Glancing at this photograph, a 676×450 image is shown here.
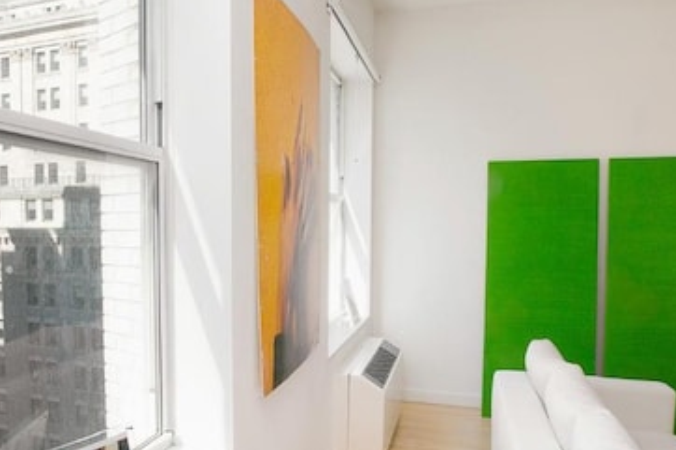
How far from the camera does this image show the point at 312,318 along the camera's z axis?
241 cm

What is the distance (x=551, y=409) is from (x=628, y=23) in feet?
10.3

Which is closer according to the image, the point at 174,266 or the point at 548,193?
the point at 174,266

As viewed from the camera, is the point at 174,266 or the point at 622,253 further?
the point at 622,253

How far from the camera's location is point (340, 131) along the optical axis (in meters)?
4.14

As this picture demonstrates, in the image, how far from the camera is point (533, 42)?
397cm

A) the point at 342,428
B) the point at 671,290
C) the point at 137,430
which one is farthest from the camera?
the point at 671,290

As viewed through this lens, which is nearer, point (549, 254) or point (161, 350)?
point (161, 350)

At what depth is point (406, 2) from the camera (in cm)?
404

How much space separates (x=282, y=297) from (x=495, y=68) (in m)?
2.87

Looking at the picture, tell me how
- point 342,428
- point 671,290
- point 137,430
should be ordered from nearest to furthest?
point 137,430 < point 342,428 < point 671,290

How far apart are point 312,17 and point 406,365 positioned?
2.79 metres

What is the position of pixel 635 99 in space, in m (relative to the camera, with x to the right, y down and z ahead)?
(2.11, -0.87, 3.79)

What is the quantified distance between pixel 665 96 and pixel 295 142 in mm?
2969

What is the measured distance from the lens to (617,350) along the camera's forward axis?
360cm

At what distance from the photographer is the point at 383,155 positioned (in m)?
4.25

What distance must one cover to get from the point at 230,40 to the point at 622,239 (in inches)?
124

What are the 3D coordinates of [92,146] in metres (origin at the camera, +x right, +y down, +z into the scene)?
(-0.63, -0.20, 1.32)

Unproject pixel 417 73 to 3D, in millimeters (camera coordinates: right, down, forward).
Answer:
(617, -1172, 4177)

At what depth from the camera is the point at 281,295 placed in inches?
78.2

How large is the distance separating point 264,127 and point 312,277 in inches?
33.6

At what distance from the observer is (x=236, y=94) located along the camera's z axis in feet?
5.43

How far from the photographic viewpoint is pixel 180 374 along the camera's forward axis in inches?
64.4
